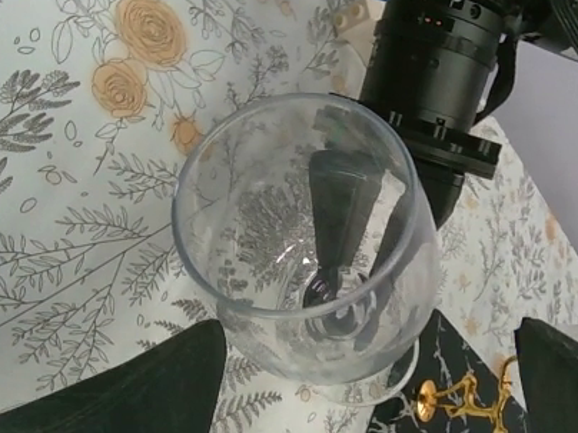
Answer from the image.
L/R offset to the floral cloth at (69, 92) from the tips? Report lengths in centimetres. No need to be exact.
Best guess: 14 cm left.
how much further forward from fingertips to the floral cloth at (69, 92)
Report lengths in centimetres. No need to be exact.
Estimated 14 cm.
